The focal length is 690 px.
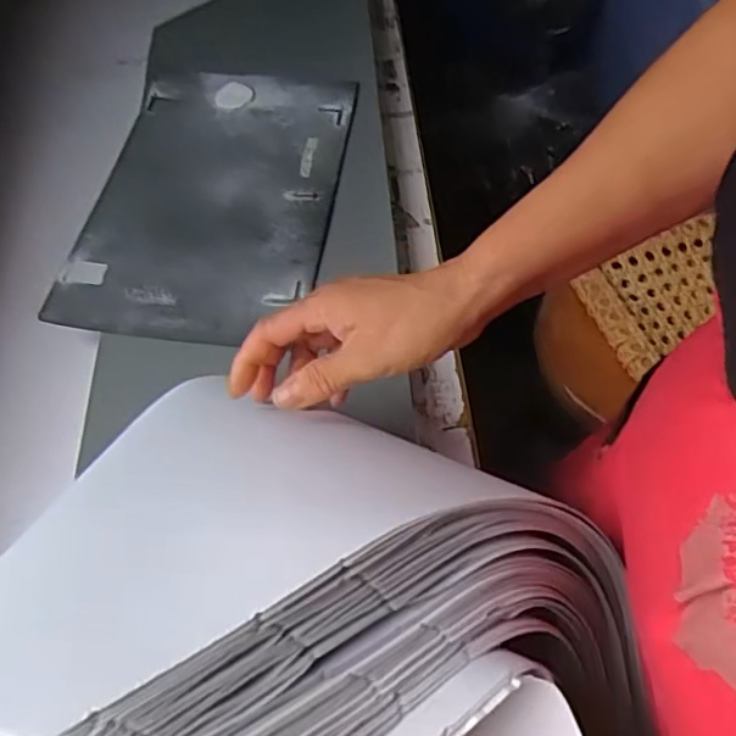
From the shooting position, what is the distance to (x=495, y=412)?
3.491ft

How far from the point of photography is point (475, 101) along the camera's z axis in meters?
1.157

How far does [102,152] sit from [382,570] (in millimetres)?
685

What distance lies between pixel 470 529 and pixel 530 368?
755mm

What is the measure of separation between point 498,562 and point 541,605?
0.124 ft

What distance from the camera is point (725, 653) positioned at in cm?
25.6

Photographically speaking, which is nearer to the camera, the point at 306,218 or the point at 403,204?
the point at 306,218

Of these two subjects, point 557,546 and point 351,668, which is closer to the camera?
point 351,668

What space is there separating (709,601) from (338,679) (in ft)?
0.483

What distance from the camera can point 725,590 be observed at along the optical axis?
0.843ft

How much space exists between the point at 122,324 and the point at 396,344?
0.305 m

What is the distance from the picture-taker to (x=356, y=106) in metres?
0.715

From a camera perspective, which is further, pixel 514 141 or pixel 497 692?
pixel 514 141

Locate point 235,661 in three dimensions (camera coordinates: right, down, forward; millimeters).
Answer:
(-49, 109, 256)

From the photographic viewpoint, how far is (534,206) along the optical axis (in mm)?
379

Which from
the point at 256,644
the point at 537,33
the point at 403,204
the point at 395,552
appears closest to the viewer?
the point at 256,644

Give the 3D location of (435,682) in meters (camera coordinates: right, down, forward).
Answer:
(0.029, 0.135, 0.294)

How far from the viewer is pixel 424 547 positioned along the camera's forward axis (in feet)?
0.971

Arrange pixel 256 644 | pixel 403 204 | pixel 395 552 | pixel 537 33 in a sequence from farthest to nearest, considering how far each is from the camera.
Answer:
1. pixel 537 33
2. pixel 403 204
3. pixel 395 552
4. pixel 256 644

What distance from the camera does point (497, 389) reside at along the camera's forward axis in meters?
1.047

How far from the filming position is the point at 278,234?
624mm

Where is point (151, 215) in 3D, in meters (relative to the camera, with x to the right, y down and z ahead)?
(-0.200, -0.142, 0.637)

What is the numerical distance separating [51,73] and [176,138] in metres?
0.201
